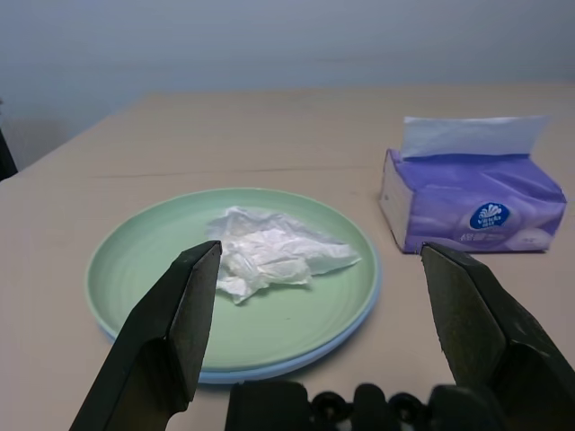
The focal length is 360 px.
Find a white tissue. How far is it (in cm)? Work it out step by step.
Location: (270, 247)
Endpoints: (270, 211), (291, 283)
Size in pixels = √((291 - 270)² + (283 - 211)²) = 75 px
Real size ≈ 5.3 cm
Distance from the camera = focal length · real size / size in pixels = 360 · 5.3 / 75 = 25.4 cm
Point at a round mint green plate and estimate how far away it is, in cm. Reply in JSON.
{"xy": [284, 322], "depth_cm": 21.1}
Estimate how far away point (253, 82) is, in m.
1.24
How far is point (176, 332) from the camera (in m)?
0.08
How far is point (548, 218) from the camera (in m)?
0.26
